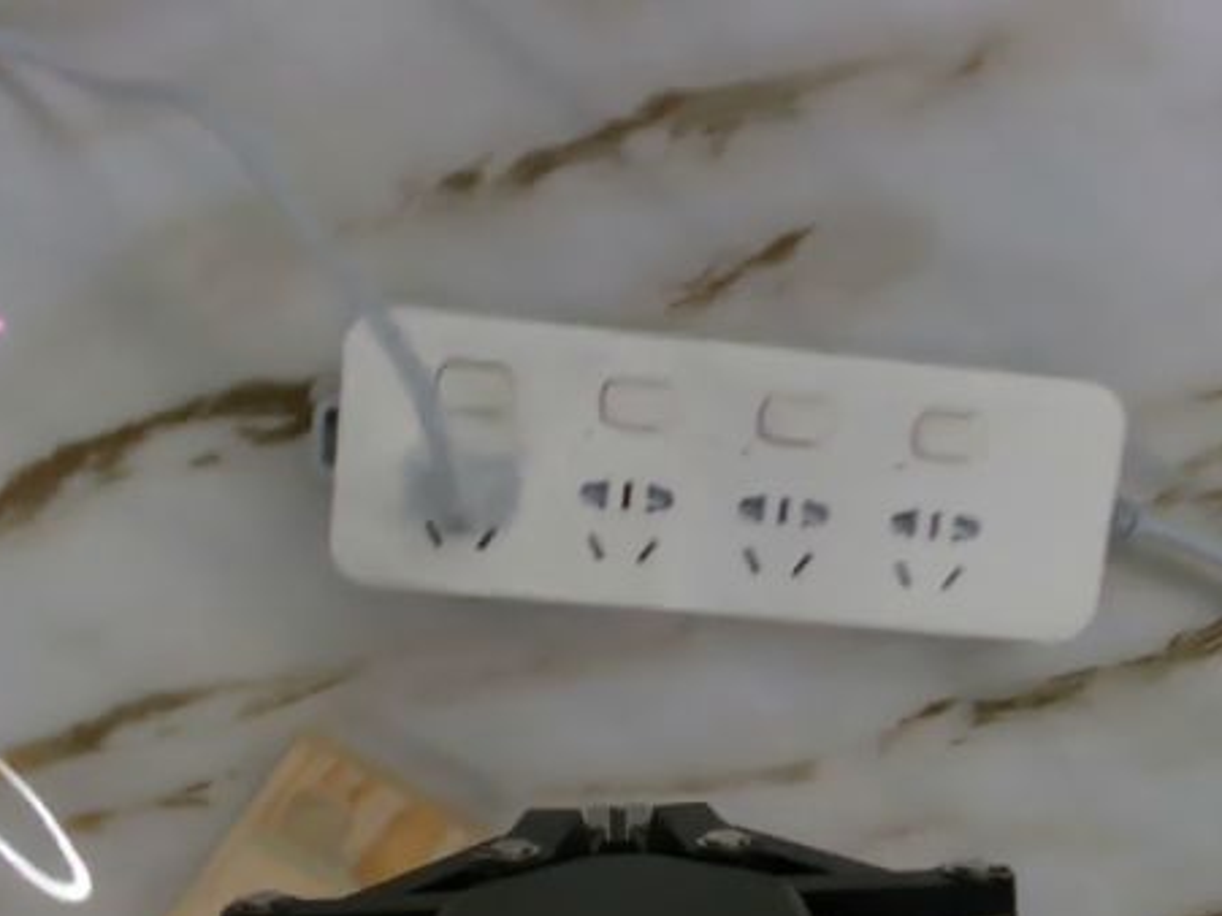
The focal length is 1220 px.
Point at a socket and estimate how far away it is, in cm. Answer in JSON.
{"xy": [732, 510], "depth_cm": 32.4}
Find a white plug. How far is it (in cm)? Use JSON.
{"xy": [437, 505], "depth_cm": 31.9}
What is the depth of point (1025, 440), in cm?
33.0
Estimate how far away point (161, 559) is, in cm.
33.6
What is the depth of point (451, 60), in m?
0.324
